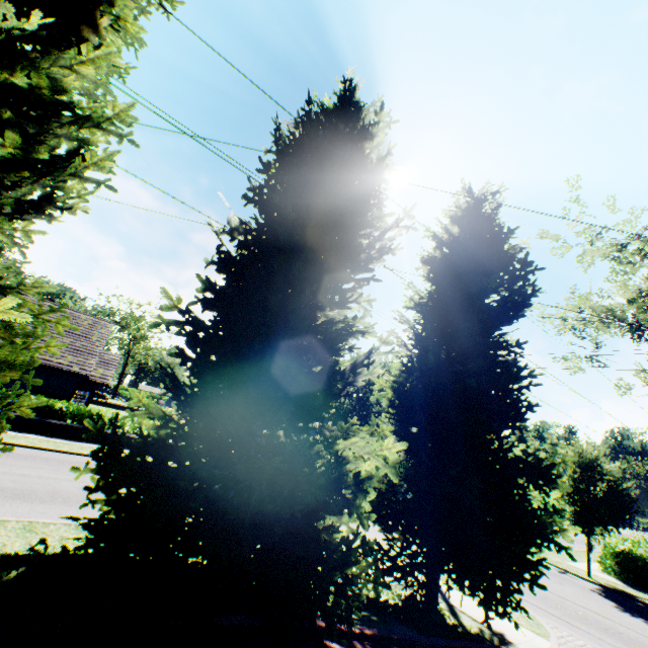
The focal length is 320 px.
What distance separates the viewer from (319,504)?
14.2 feet

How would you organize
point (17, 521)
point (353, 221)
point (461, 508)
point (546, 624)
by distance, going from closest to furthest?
point (353, 221), point (461, 508), point (17, 521), point (546, 624)

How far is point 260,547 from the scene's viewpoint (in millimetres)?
4926

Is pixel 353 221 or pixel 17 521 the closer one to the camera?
pixel 353 221

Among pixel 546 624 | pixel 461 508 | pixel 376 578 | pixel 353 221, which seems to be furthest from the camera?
pixel 546 624

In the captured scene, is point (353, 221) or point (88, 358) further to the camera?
point (88, 358)

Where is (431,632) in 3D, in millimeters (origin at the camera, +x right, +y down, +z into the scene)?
(2126, 6077, 6387)

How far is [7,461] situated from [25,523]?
6.28 meters

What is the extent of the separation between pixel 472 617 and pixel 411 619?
9.63 ft

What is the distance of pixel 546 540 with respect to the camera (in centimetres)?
670

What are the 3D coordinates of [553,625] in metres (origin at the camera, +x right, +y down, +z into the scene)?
(6.41, 8.42, 9.05)

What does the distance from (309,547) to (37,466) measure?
41.8 ft

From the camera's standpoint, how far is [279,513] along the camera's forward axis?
13.5 feet

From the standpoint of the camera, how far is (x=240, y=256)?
6.50 m

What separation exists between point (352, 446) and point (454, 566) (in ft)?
12.3

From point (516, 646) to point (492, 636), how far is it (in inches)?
19.1

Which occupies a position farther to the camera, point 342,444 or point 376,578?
point 342,444

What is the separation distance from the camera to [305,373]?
16.4 ft

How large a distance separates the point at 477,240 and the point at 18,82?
10.1 m

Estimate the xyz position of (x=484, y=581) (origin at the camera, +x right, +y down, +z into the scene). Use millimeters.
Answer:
(3477, 5583, 7020)

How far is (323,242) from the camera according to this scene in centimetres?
598

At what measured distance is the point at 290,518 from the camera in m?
4.44

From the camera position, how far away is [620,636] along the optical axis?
31.1ft
